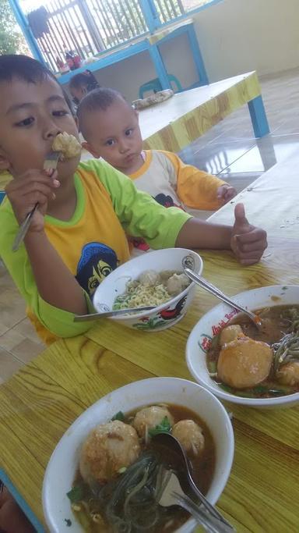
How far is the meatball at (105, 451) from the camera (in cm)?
51.9
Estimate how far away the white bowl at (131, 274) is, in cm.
89.1
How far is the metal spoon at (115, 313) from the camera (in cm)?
78.5
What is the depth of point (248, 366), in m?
0.567
